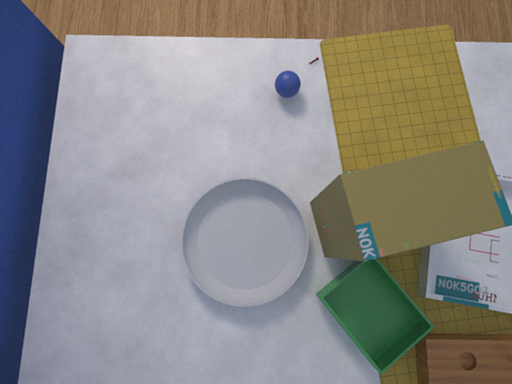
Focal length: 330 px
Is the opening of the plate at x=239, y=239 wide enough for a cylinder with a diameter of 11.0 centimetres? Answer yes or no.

Yes.

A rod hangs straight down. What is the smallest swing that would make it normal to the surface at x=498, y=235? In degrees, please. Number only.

0

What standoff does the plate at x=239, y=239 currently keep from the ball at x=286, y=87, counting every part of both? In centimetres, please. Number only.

13.5

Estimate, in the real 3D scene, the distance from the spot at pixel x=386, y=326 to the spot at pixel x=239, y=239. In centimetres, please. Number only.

23.6

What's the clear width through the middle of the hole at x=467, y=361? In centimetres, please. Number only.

2.2

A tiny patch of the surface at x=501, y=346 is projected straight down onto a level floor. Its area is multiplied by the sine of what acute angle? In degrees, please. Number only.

90

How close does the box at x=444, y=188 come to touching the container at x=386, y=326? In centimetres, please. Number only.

0.8

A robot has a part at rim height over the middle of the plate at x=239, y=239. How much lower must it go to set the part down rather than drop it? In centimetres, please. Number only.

2.2

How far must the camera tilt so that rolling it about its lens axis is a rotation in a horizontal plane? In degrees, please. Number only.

10

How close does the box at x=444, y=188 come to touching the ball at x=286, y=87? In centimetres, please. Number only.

16.2

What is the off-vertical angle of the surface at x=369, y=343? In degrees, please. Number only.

90

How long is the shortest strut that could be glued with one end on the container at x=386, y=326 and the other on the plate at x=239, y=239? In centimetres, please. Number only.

3.6

